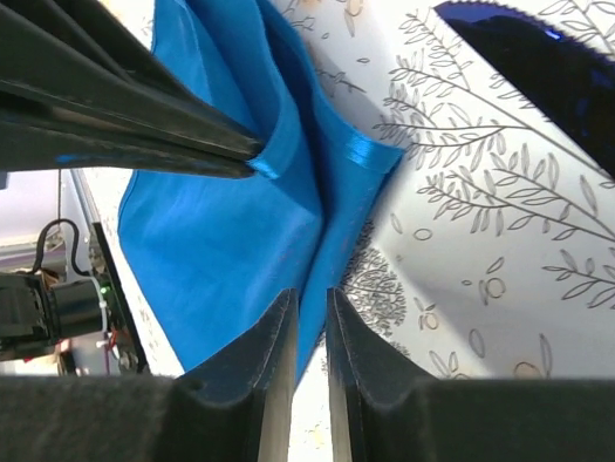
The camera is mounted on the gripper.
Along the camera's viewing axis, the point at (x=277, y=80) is 17.3 cm out.
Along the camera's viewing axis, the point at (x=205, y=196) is 27.7 cm out.
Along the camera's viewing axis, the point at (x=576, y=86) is 11.0 cm out.
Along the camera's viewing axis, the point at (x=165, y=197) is 33.0 cm out.
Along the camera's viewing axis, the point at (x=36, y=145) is 11.0 cm out.
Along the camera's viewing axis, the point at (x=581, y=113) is 10.9 cm out.
